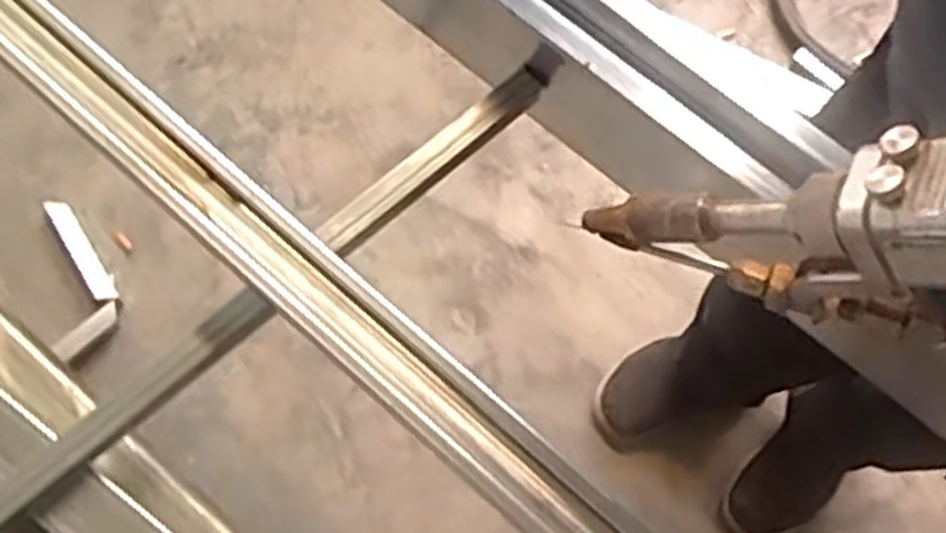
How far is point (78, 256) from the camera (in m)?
1.33
